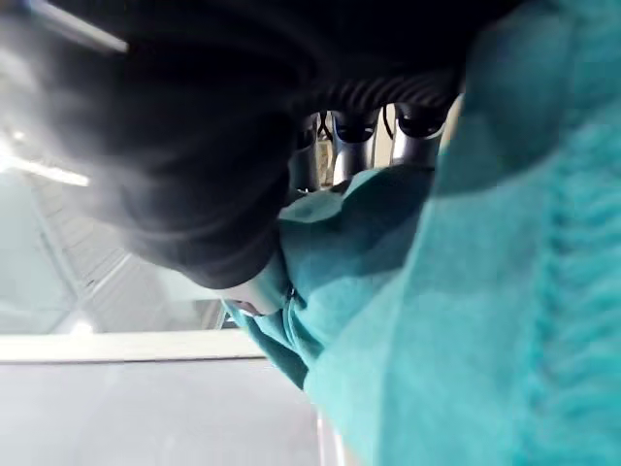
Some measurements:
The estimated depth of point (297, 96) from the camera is 7.0 cm.
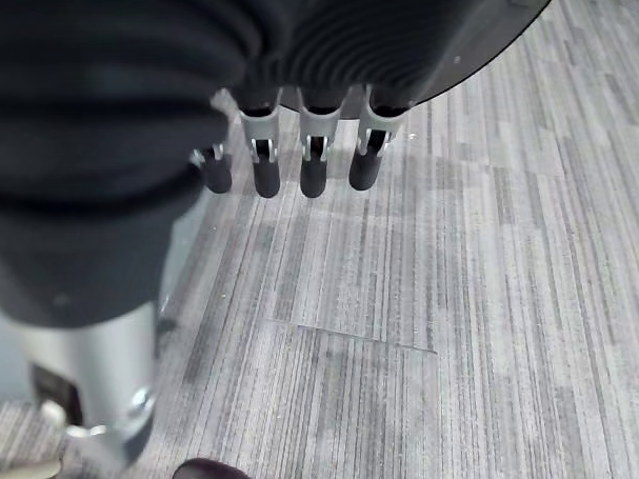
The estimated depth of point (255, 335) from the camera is 54.3 cm.
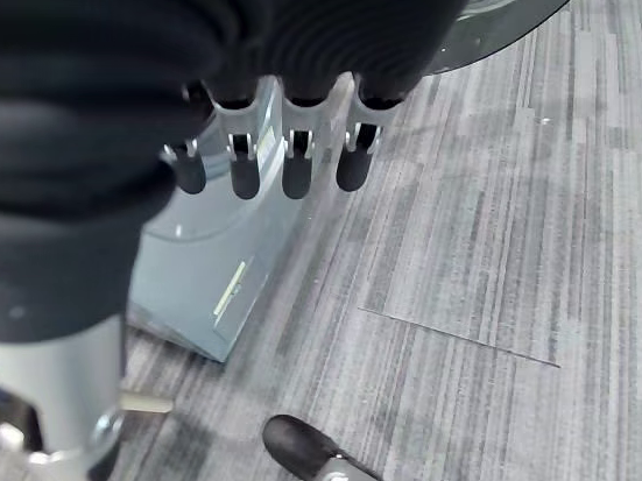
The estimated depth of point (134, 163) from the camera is 6.5 cm.
